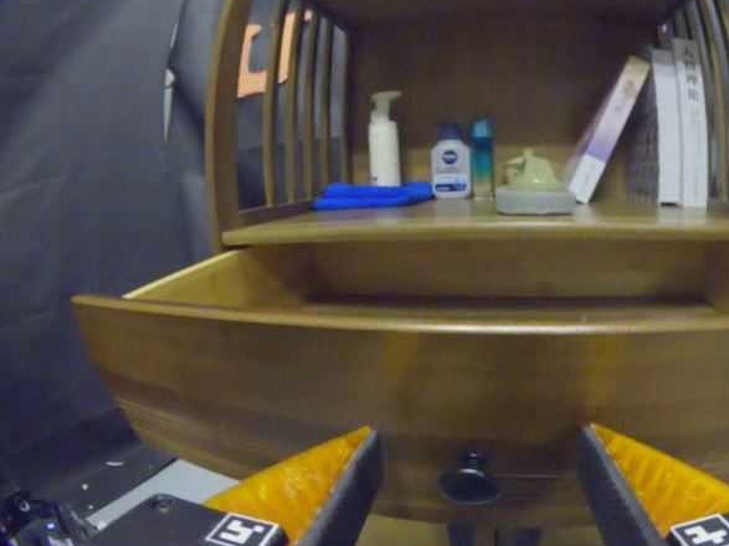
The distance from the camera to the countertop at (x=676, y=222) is 25.2 centimeters.
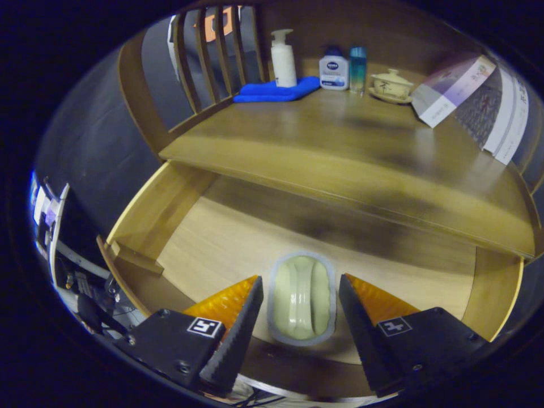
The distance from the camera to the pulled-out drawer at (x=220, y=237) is 26.8 centimeters.
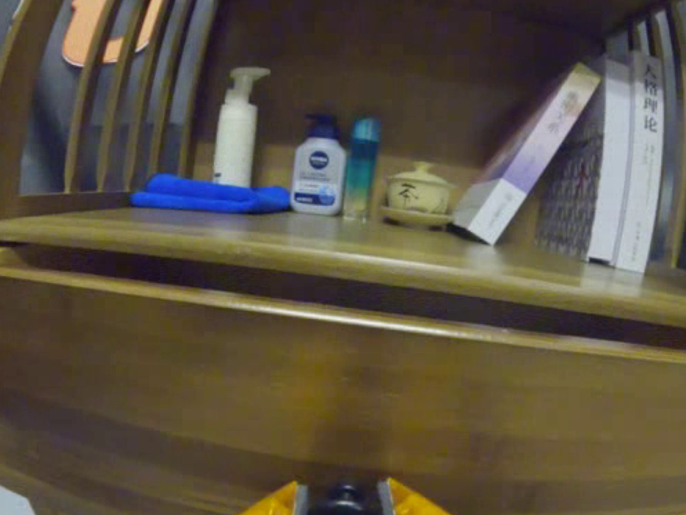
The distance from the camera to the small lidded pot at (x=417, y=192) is 46.5 centimeters.
